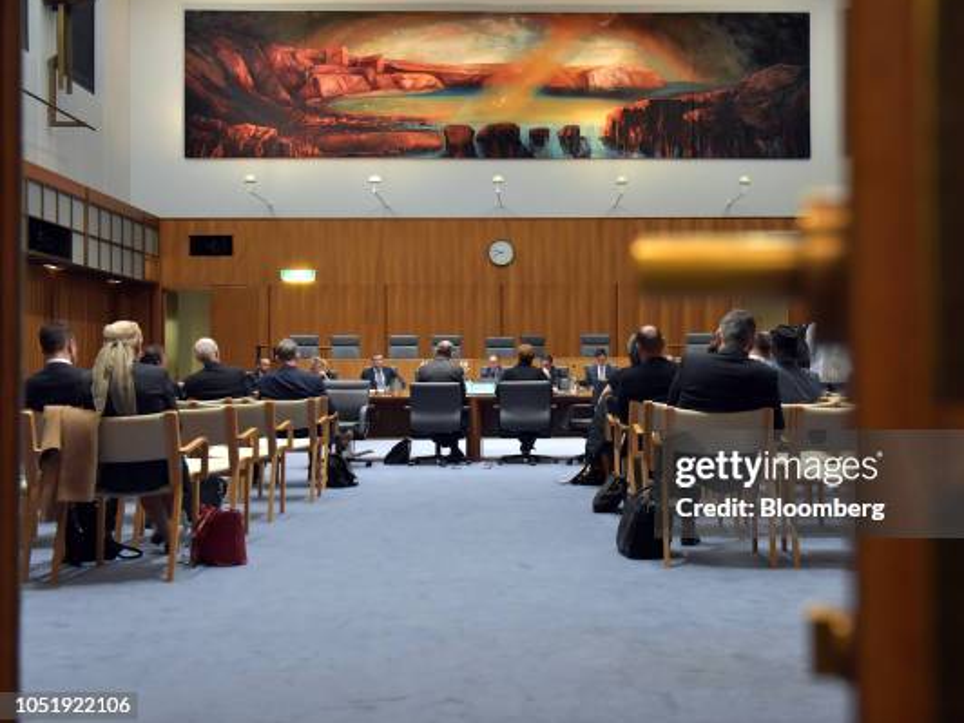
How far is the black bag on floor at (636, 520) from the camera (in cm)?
506.6
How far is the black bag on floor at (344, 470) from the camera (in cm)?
832.8
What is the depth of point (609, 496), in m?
6.773
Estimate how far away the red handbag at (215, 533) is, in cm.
494.9
